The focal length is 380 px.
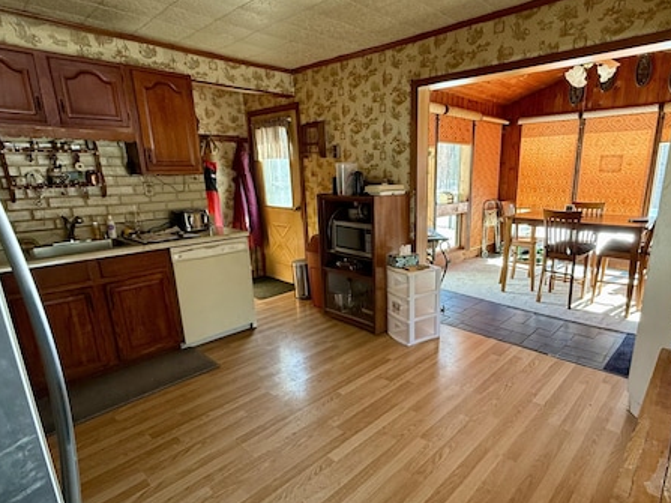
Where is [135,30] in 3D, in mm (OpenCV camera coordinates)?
(-1508, -1705, 3358)

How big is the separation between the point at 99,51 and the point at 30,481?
140 inches

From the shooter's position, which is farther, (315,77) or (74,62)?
(315,77)

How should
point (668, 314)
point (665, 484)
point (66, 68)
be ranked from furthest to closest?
1. point (66, 68)
2. point (668, 314)
3. point (665, 484)

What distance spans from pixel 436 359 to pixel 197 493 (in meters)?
1.82

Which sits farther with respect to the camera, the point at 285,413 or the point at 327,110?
the point at 327,110

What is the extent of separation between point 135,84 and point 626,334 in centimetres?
461

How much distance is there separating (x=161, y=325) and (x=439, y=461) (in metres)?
2.44

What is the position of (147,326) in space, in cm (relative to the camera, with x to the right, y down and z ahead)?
(-144, 61, 325)

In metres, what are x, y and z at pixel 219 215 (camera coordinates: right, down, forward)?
(-1.40, -0.43, 5.16)

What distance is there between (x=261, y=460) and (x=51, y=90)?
2.84m

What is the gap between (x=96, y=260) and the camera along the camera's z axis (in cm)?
297

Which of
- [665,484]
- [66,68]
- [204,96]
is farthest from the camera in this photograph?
[204,96]

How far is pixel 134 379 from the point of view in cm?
299

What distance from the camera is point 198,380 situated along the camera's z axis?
2.91 meters

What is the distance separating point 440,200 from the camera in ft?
19.2

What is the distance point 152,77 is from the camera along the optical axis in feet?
11.1

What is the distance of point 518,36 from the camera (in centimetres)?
258

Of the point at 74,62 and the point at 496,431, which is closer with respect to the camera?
the point at 496,431

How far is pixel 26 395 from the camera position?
667 millimetres

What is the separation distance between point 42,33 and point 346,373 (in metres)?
3.27

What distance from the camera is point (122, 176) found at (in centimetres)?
355

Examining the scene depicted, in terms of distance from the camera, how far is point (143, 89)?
3.34 metres
